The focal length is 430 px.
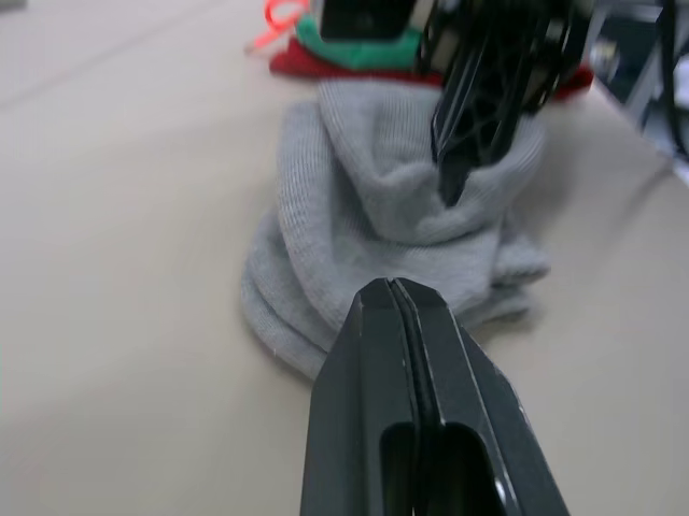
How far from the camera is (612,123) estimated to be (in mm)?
304

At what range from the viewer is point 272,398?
0.115 m

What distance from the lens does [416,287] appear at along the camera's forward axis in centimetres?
8.2

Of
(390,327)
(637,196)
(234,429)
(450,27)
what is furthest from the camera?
(637,196)

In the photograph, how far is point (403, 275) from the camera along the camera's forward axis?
133 millimetres

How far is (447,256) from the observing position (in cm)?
14.2

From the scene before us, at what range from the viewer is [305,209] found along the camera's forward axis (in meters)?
0.119

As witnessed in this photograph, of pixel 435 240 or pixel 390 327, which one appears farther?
pixel 435 240

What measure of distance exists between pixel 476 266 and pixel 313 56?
22.0 cm

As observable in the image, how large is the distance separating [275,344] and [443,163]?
8.3 centimetres

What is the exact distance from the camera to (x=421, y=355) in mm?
65

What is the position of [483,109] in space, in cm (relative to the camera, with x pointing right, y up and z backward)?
(4.9, 5.2, -14.7)

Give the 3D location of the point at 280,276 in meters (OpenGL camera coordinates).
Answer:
(-0.020, -0.006, -0.129)

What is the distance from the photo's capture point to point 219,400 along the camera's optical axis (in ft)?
0.377

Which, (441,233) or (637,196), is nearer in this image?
(441,233)

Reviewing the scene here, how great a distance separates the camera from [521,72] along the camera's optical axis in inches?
5.80

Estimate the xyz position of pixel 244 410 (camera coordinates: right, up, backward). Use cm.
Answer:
(-2.7, -4.1, -11.3)

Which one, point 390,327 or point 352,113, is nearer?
point 390,327

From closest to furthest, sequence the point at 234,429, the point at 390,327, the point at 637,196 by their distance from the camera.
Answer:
the point at 390,327 → the point at 234,429 → the point at 637,196

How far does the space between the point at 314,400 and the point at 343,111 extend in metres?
0.097

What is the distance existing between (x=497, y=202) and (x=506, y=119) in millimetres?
29

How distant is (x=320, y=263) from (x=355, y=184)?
0.097 feet

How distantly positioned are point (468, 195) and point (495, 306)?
0.129ft
